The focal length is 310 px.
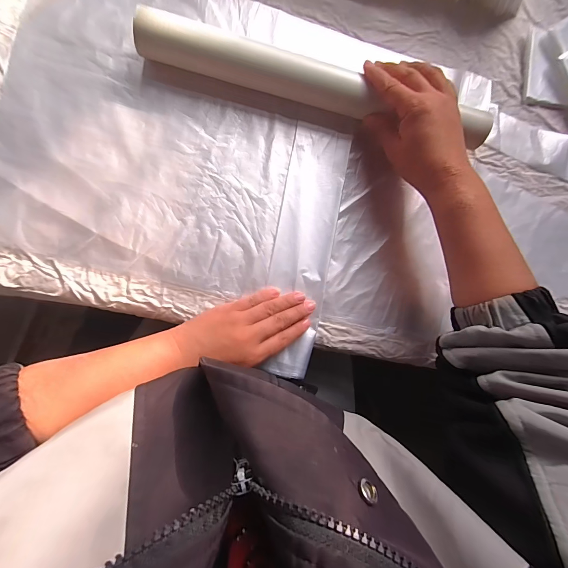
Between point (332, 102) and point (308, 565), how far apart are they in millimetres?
357

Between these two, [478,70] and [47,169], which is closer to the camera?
[47,169]

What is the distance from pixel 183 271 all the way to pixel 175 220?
5.2 centimetres

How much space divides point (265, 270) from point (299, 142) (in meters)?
0.143

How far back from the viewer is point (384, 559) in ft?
0.384

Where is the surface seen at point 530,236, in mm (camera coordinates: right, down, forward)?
(294, -56, 368)

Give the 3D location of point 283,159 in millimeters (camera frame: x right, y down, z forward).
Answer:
(0, -132, 330)

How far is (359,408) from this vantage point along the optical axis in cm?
52.2

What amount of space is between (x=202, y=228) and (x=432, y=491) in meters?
0.288

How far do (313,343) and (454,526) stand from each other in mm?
182

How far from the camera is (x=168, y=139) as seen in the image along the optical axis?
31.2cm

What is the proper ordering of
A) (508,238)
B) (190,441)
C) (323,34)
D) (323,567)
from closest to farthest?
(323,567) → (190,441) → (508,238) → (323,34)

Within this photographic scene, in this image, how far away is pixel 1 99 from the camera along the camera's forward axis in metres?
0.288

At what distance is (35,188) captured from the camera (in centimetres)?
29.0

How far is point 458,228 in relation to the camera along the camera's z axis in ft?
0.907

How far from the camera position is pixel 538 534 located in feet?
0.555

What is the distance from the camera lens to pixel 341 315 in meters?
0.338

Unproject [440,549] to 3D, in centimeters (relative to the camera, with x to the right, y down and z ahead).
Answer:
(9.1, 15.5, 18.1)

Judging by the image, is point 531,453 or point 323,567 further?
point 531,453

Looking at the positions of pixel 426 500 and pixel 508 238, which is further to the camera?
pixel 508 238

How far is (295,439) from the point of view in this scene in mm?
148

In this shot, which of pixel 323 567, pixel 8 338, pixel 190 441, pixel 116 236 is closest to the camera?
pixel 323 567

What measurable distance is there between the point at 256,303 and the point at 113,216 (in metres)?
0.163
